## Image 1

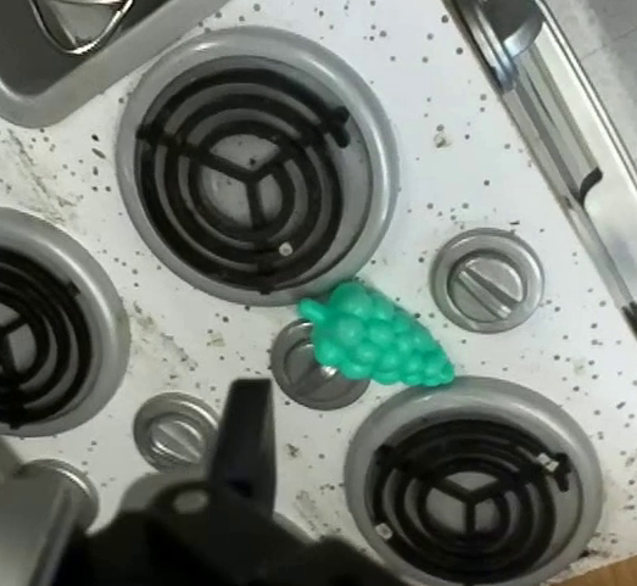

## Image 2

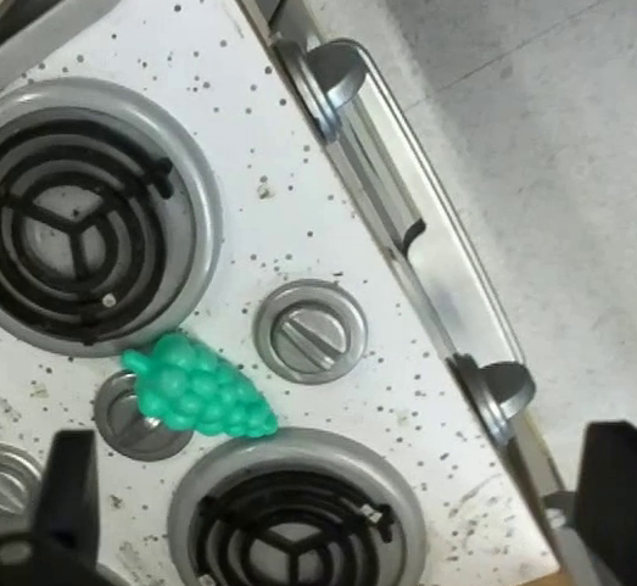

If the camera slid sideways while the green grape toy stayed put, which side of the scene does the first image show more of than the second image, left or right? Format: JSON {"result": "left"}
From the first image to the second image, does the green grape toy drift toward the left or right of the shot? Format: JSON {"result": "left"}
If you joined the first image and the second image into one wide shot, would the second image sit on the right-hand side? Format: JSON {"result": "yes"}
